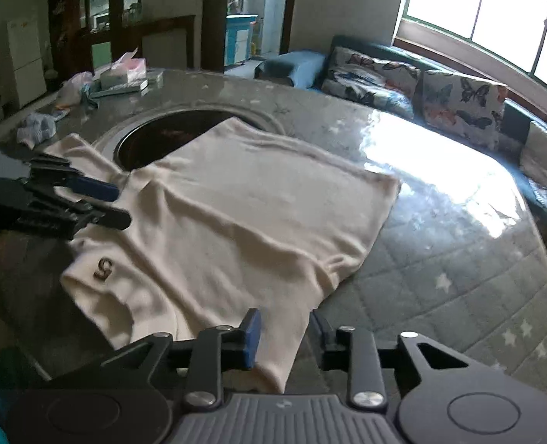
- depth check: point <317, 235> beyond point <121, 88>?
Options: No | Yes
- No
- How far apart, point to point, are point <357, 190> and point <353, 9>?
Options: 2030 millimeters | 3862 millimeters
- 2030 millimeters
- Estimate the camera's range to point <353, 9>.
Options: 2670 millimeters | 1586 millimeters
- 1586 millimeters
- Tell which is farther away: point <309, 247> or point <357, 190>.
Options: point <309, 247> | point <357, 190>
- point <357, 190>
- Which one is closer to the lens, point <109, 118> or point <307, 23>, in this image?
Options: point <307, 23> | point <109, 118>
- point <109, 118>
